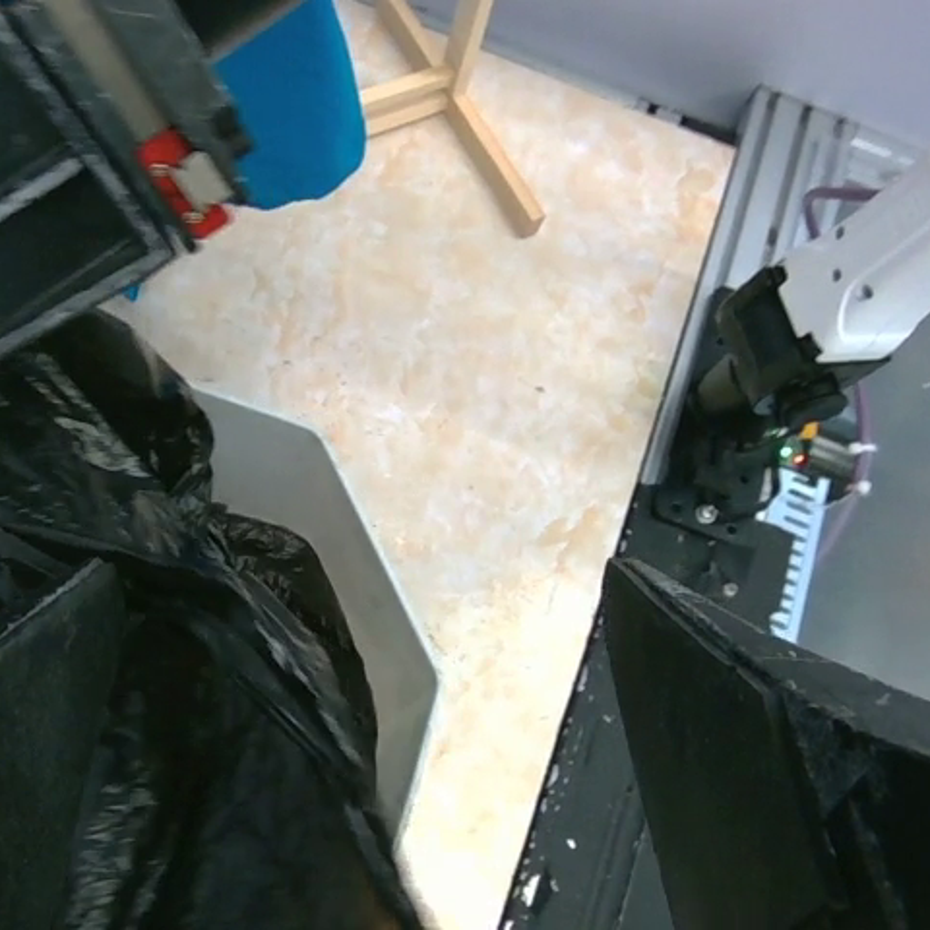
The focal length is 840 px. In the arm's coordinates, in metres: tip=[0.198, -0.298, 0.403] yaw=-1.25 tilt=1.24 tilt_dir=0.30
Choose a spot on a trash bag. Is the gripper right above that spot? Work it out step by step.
Trash bag: pixel (47, 469)
Spot straight below the gripper: (324, 728)
Gap right in the picture ≈ -0.065 m
Gap up in the picture ≈ 0.027 m
Picture right, in the arm's axes = (cos(yaw), sin(yaw)) = (cos(-1.25), sin(-1.25)) = (0.315, -0.949)
Picture up, in the arm's axes = (-sin(yaw), cos(yaw)) = (0.949, 0.315)
Move = gap right * picture right + gap up * picture up = -0.065 * (0.315, -0.949) + 0.027 * (0.949, 0.315) = (0.005, 0.070) m
New position = tip + move = (0.198, -0.298) + (0.005, 0.070) = (0.203, -0.228) m
Distance to move = sqrt(0.005^2 + 0.070^2) = 0.070 m
Lined up (within 0.02 m)? 0.070 >= 0.02, so no
